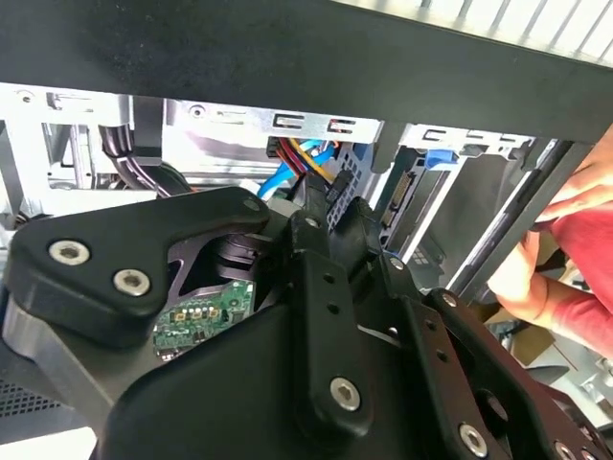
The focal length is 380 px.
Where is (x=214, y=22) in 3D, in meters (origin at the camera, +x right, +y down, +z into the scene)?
(-0.026, -0.059, 0.108)

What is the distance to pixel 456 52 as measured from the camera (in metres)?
0.139

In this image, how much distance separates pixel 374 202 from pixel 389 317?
0.118 m

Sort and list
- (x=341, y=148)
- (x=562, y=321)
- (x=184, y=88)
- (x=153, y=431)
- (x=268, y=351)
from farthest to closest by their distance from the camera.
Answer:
(x=562, y=321) > (x=341, y=148) > (x=184, y=88) > (x=268, y=351) > (x=153, y=431)

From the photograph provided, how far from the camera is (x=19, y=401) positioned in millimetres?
259

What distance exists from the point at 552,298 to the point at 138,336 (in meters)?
0.848

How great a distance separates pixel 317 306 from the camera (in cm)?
8.4

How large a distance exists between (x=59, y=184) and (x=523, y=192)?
233 millimetres

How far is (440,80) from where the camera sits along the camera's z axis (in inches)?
5.71

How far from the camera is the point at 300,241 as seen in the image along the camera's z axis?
11.3cm

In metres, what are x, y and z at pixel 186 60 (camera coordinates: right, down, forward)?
(-0.035, -0.049, 0.112)

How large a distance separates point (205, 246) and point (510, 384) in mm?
91

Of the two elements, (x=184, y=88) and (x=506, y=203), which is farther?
(x=506, y=203)

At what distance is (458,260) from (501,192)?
2.36 inches

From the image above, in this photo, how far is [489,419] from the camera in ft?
0.313

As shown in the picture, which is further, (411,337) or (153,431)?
(411,337)

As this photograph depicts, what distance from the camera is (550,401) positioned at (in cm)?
9.5

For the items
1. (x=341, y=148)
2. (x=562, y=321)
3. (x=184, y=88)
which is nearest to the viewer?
(x=184, y=88)

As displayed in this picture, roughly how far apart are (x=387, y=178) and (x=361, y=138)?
0.055 metres

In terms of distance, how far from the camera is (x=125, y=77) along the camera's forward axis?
0.359 feet

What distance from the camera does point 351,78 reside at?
0.133 meters

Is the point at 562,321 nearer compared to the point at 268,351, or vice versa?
the point at 268,351

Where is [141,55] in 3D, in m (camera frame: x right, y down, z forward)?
(-0.047, -0.049, 0.107)
